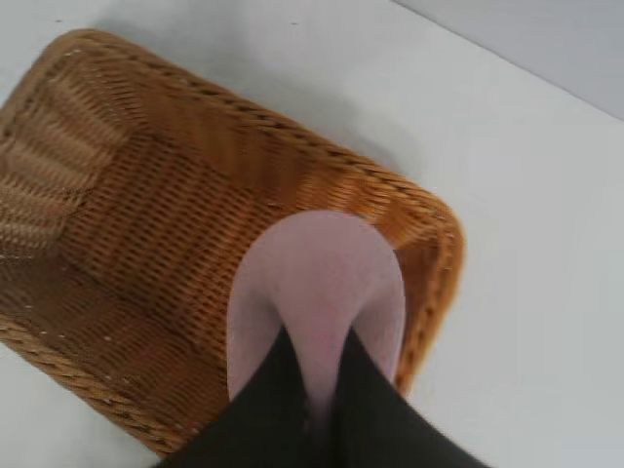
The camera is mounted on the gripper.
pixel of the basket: (128, 224)
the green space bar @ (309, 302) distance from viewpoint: no green space bar visible
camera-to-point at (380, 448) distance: 6.9 centimeters
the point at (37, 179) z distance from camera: 33.3 centimeters
